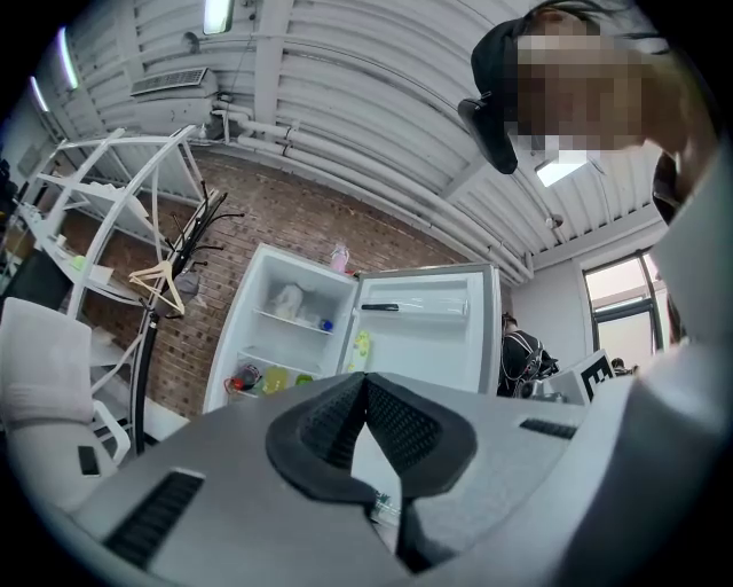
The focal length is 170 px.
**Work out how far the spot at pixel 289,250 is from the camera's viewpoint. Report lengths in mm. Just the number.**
1241

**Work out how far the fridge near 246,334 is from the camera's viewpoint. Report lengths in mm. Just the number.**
721

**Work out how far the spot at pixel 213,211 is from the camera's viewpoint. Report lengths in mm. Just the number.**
692

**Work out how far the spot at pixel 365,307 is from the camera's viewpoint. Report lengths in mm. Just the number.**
558

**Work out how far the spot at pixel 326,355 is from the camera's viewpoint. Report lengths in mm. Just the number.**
855

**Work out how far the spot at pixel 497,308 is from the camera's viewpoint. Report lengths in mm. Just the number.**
390

